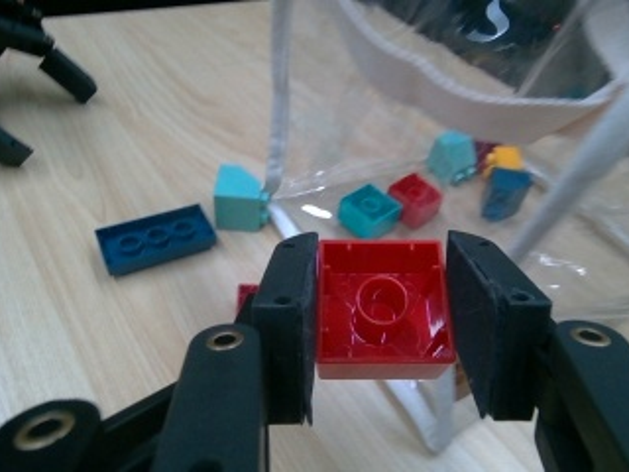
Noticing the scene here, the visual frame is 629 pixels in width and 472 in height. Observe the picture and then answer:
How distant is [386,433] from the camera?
0.212m

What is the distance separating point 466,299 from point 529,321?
0.017 meters

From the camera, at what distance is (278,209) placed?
0.303 meters

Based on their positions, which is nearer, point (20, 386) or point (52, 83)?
point (20, 386)

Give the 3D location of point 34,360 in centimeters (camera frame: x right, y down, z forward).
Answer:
(-13.8, 6.2, 22.1)

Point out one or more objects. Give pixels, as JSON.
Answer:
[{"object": "red brick", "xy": [382, 311]}]

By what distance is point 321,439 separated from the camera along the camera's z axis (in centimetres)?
20.7

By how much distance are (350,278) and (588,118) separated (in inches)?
3.74

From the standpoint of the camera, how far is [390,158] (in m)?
0.377

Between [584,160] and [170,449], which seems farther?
[584,160]

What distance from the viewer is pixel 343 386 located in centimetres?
22.6

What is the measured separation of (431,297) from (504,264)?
2.7 centimetres

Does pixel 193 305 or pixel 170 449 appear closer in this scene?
pixel 170 449

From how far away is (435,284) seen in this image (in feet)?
0.351

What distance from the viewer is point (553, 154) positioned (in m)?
0.402

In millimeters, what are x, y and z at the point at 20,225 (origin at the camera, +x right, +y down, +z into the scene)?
(-182, -7, 278)

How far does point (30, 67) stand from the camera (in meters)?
0.404

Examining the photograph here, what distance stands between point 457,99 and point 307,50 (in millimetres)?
119
